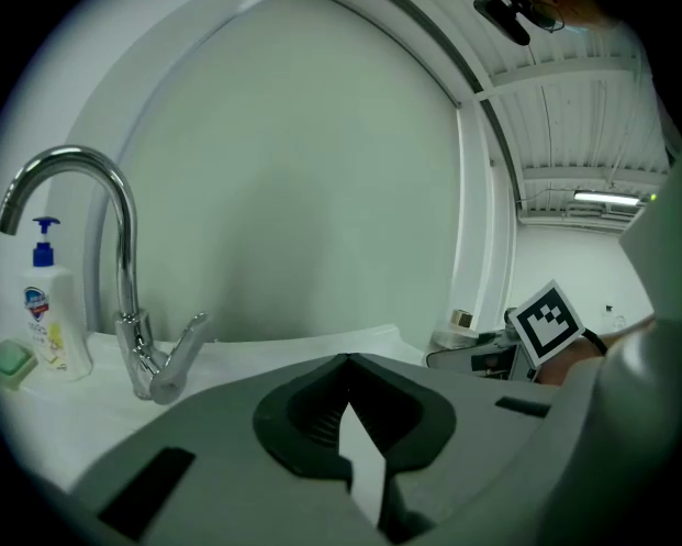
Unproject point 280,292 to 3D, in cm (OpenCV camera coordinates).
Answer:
(-15.0, 4.9, 39.6)

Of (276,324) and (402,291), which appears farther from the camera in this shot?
(402,291)

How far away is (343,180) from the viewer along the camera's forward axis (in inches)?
17.90

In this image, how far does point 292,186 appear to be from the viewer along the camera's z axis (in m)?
0.381

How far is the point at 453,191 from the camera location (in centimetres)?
89.6

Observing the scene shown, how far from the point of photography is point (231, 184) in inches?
12.00

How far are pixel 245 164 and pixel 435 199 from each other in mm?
855

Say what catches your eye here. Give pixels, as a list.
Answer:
- blue-pump soap bottle (49, 313)
- chrome tap (130, 324)

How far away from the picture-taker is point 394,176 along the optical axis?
0.570 meters

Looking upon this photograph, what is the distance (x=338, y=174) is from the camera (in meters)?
0.445

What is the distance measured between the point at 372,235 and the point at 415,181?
37.8 cm

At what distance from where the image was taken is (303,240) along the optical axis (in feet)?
1.360

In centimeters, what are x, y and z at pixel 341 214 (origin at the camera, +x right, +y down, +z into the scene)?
(0.0, -16.9, 46.5)

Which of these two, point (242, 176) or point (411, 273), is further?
point (411, 273)

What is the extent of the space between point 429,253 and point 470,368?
0.725 metres

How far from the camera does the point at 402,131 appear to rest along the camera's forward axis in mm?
575

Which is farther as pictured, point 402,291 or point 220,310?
point 402,291

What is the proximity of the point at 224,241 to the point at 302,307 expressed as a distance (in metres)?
0.248
